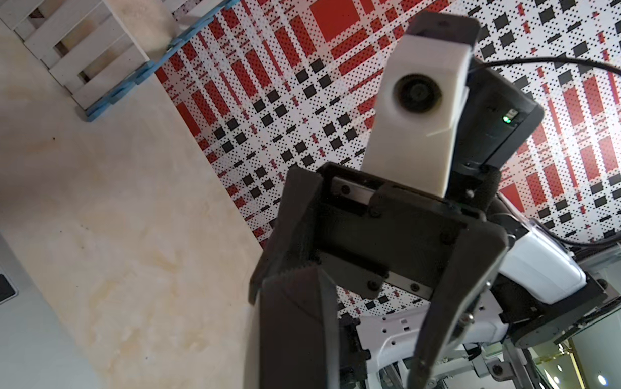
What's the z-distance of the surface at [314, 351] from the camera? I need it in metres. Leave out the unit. 0.079
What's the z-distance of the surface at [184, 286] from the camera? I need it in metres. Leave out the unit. 0.414
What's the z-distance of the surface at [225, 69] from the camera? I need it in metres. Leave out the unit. 0.676
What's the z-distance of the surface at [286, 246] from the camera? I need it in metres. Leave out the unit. 0.174
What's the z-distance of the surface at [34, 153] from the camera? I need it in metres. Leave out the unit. 0.305
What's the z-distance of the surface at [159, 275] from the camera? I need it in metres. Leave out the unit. 0.380
